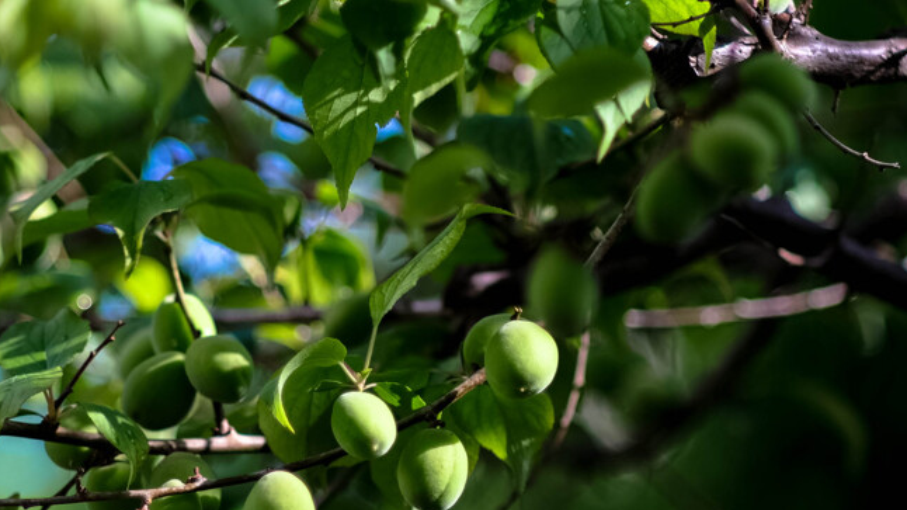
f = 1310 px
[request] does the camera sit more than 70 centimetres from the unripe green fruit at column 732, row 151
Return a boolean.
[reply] False
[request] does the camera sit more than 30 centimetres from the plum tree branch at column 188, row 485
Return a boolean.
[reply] True
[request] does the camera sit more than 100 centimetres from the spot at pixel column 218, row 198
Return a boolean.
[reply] False
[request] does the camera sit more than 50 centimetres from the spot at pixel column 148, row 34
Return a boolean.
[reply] False
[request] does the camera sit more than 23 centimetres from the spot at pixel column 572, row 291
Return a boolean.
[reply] True
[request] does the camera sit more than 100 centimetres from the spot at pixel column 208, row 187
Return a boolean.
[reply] False
